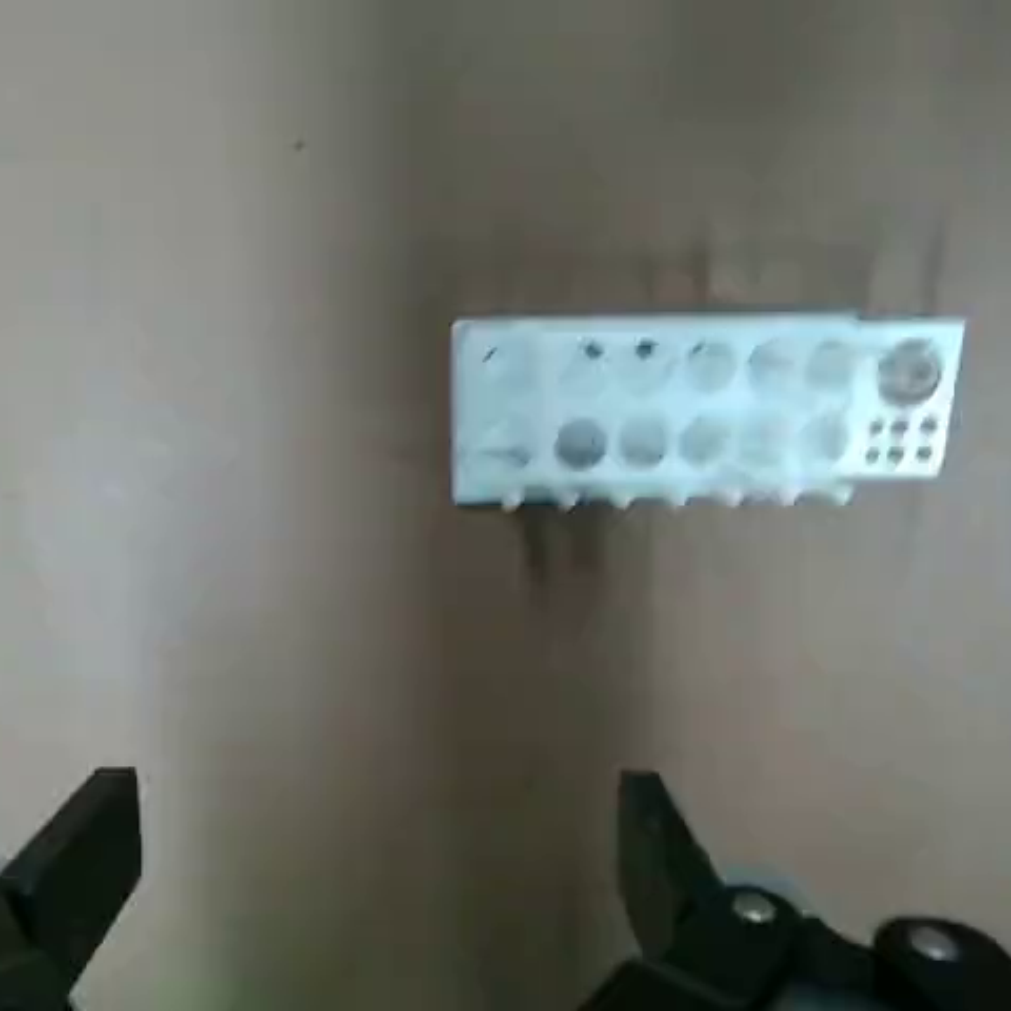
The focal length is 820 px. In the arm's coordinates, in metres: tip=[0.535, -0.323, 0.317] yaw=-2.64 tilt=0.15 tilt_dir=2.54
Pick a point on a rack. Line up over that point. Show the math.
Rack: at (710, 413)
Where the gripper would land: (383, 462)
Offset right in the picture ≈ 0.147 m
Offset up in the picture ≈ 0.039 m
Picture right, in the arm's axes = (cos(yaw), sin(yaw)) = (cos(-2.64), sin(-2.64)) = (-0.877, -0.481)
Picture up, in the arm's axes = (-sin(yaw), cos(yaw)) = (0.481, -0.877)
Move = offset right × picture right + offset up × picture up = 0.147 × (-0.877, -0.481) + 0.039 × (0.481, -0.877) = (-0.110, -0.105) m
Target = tip + move = (0.535, -0.323) + (-0.110, -0.105) = (0.425, -0.428) m
Distance to move = √((-0.110)² + (-0.105)²) = 0.152 m
Lined up before the move (within 0.02 m)? 0.152 ≥ 0.02, so no
